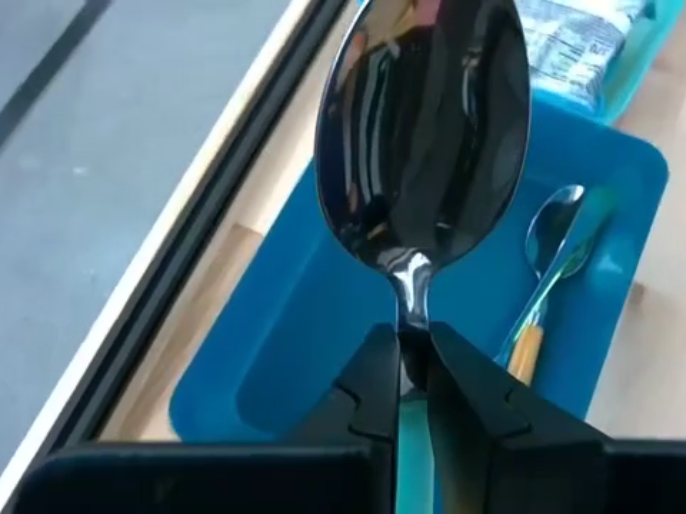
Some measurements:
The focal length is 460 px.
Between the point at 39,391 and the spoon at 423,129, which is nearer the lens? Should be the spoon at 423,129.
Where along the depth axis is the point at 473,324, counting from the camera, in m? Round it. 0.29 m.
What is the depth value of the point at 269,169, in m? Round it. Its depth is about 0.34 m.
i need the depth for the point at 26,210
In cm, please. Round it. Looks like 132 cm.
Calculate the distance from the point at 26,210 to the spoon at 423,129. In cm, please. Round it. It's about 152 cm.
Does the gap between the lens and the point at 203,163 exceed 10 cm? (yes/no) yes
